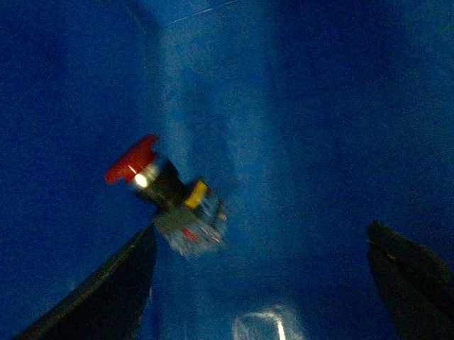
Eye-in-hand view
> Whether the red cap located at (139, 156) is to the gripper's right.
no
> Would the red cap located at (139, 156) remain out ahead of the end effector after it moves 20 centimeters forward?
no
